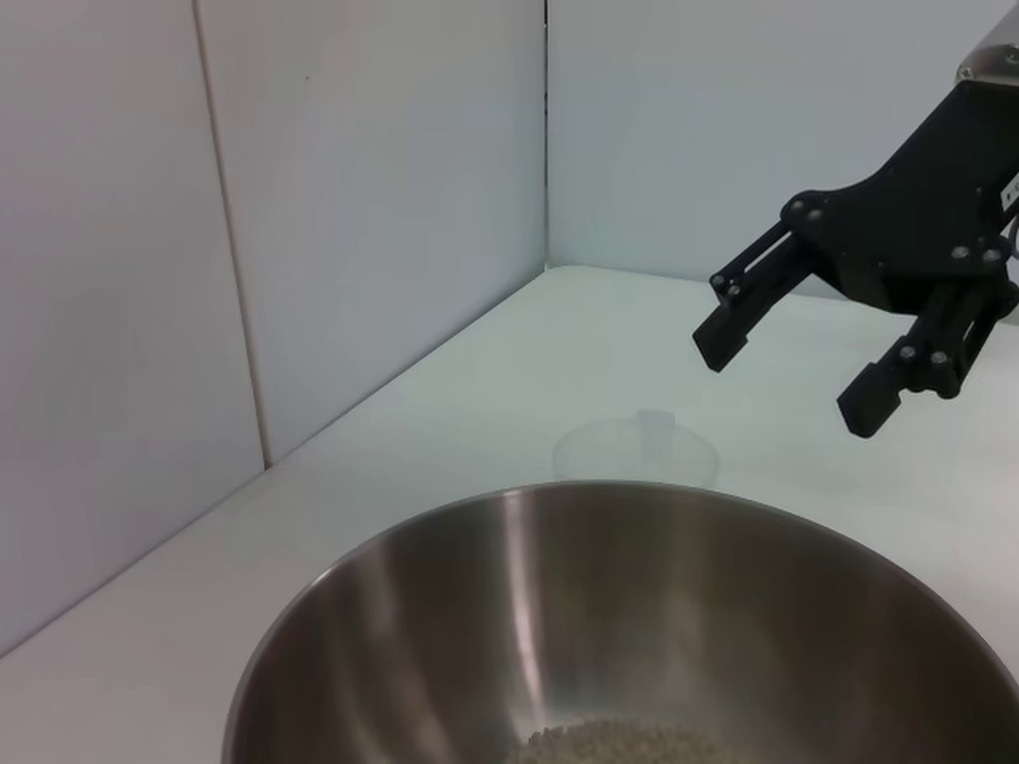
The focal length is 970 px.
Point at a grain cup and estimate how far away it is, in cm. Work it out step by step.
Pixel: (636, 454)
Endpoints: (558, 441), (715, 451)
Span in the image = √((715 - 558)² + (451 - 441)²) = 157 px
Real span ≈ 9.1 cm
Depth = focal length × real span / span in the image = 970 × 9.1 / 157 = 56.2 cm
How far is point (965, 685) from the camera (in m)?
0.300
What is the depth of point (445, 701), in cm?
36.6
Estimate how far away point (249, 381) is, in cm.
54.1
